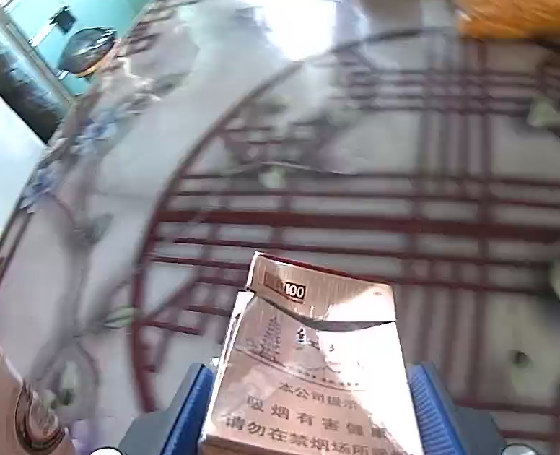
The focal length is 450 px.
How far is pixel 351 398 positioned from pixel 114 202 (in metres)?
0.322

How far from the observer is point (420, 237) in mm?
256

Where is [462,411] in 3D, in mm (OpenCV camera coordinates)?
(42, 42, 90)

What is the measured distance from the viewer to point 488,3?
1.019 ft

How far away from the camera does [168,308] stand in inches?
11.55

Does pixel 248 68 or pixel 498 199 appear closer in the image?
pixel 498 199

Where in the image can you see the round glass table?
[461,168]

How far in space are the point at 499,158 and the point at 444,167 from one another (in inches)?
1.51

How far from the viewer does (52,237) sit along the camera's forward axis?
0.388 metres

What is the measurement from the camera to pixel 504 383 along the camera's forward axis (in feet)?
0.635

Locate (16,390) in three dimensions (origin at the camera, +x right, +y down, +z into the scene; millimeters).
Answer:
(-98, 57, 135)

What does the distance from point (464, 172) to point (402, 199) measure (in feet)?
0.150

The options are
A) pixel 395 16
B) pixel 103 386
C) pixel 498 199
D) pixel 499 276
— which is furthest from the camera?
pixel 395 16

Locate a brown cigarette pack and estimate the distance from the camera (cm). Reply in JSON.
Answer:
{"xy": [317, 385], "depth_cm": 11.2}

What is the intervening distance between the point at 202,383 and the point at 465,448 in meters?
0.066

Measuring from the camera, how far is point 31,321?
1.115ft

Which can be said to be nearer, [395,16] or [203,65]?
[395,16]

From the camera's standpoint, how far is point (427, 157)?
0.286m

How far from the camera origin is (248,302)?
0.141 m
